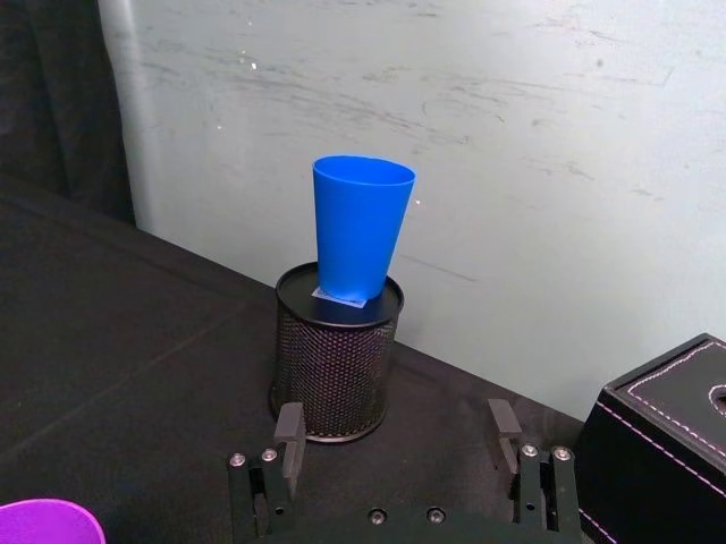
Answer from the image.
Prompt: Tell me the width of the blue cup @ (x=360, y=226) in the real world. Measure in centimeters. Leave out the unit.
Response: 5

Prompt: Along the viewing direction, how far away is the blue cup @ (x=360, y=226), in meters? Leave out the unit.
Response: 0.26

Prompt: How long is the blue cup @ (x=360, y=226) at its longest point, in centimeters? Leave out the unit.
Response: 10

